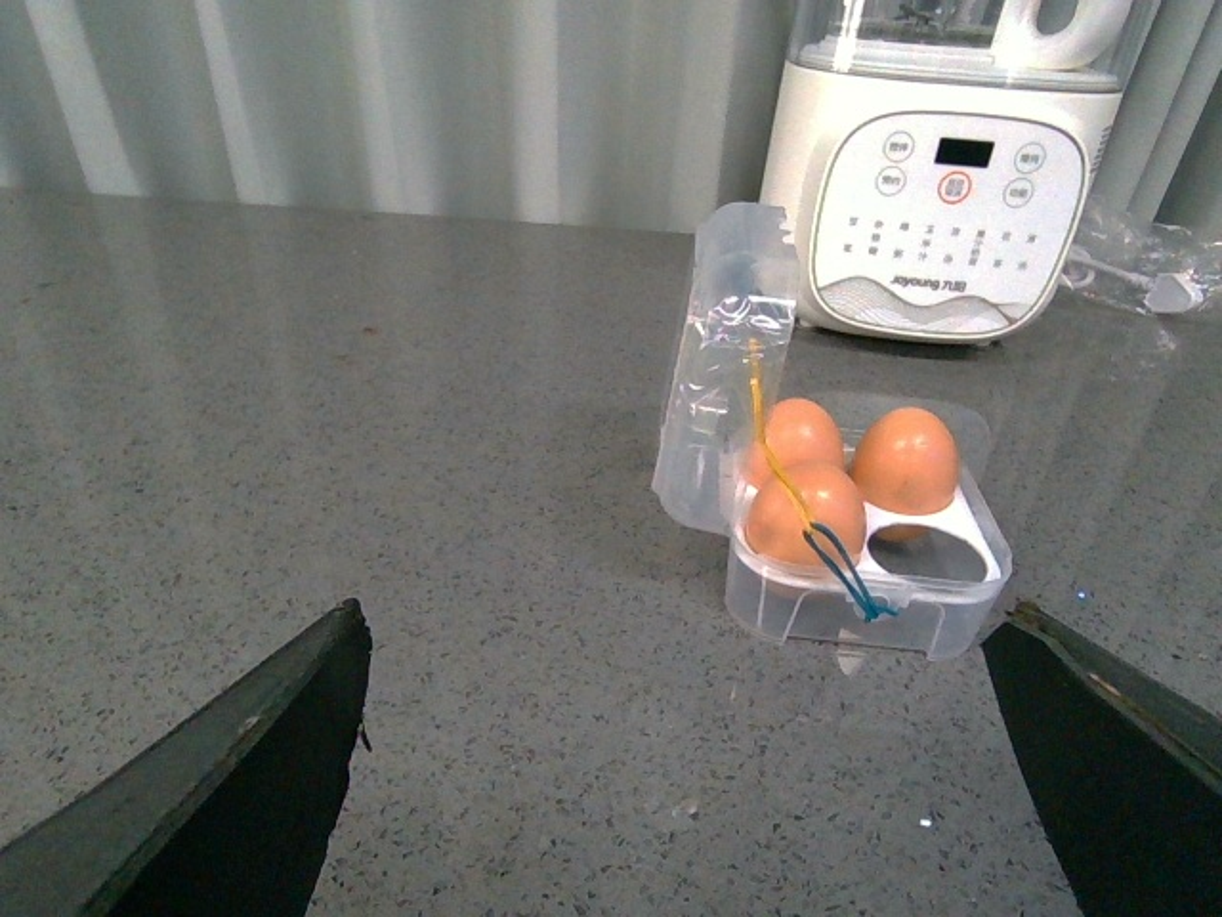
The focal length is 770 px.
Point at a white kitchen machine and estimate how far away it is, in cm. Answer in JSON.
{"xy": [940, 132], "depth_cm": 44.4}
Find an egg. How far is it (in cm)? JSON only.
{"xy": [774, 526], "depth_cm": 27.5}
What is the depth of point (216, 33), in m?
0.69
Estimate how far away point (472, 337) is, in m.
0.52
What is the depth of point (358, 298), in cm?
56.8
